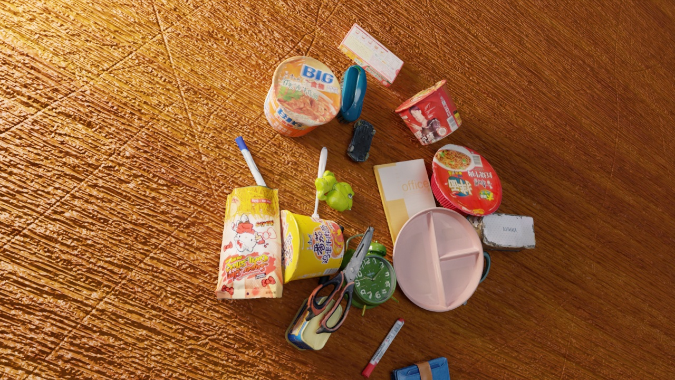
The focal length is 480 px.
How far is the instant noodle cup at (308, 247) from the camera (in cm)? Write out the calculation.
Edges: (286, 210), (286, 283)
Real size across the view: about 14.1 cm
Size in the image = 283 - 210 = 73 px
Distance = focal length * real size / size in the image = 480 * 14.1 / 73 = 92.7 cm
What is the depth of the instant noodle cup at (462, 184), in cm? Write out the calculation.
Edges: (465, 146), (465, 214)
Real size across the view: about 16.1 cm
Size in the image = 214 - 146 = 68 px
Distance = focal length * real size / size in the image = 480 * 16.1 / 68 = 113.6 cm
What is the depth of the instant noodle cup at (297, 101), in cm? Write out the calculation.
Edges: (302, 56), (302, 136)
Real size across the view: about 16.7 cm
Size in the image = 136 - 56 = 80 px
Distance = focal length * real size / size in the image = 480 * 16.7 / 80 = 100.2 cm
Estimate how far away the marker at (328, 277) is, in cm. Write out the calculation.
Edges: (343, 227), (321, 284)
Real size across the view: about 12.7 cm
Size in the image = sqrt((343 - 321)^2 + (284 - 227)^2) = 61 px
Distance = focal length * real size / size in the image = 480 * 12.7 / 61 = 99.9 cm
